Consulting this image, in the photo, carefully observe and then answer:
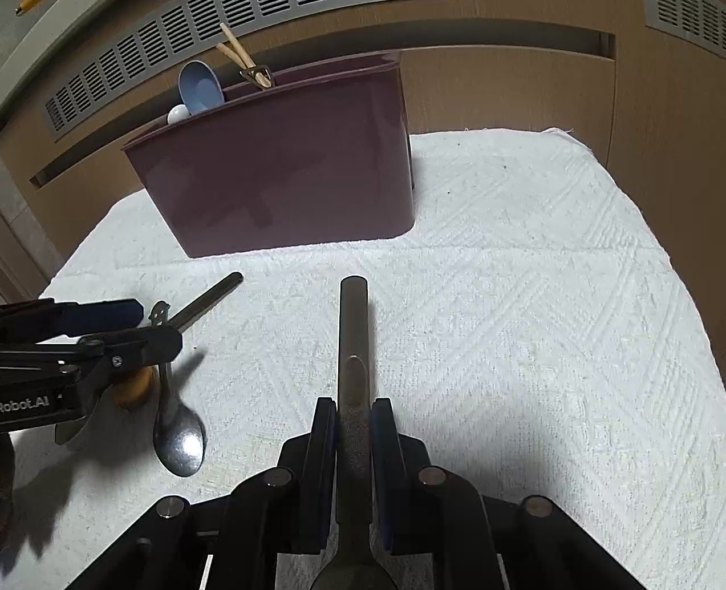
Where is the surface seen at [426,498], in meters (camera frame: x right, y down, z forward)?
(0.015, 0.046, 0.069)

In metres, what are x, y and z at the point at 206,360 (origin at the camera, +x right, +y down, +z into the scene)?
(-0.085, 0.035, 0.175)

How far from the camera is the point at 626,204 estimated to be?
7.81 inches

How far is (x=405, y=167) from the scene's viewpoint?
0.629 feet

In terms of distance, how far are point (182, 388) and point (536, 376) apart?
0.174 m

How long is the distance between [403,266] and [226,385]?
0.115 m

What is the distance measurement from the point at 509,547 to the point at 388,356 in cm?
10.4

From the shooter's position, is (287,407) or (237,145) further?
(237,145)

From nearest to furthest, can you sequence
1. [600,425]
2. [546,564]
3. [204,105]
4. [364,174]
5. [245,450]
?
1. [546,564]
2. [600,425]
3. [245,450]
4. [364,174]
5. [204,105]

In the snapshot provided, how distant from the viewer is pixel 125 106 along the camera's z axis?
0.326 meters

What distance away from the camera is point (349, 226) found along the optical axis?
0.702 ft

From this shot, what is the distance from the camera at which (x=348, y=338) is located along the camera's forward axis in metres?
0.148

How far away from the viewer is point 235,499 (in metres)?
0.065

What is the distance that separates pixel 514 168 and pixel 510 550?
270 mm

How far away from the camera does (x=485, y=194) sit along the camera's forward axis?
0.235 meters

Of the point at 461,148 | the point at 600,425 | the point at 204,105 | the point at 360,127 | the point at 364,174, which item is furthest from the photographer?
the point at 461,148

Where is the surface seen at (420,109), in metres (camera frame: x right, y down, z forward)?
(0.059, -0.191, 0.323)

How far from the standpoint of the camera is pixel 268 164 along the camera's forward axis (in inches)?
7.37

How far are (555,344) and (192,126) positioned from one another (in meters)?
0.222

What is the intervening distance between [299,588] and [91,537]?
0.118m

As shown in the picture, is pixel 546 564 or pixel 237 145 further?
pixel 237 145

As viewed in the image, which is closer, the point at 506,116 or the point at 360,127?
the point at 360,127

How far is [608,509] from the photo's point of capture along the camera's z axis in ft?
0.286
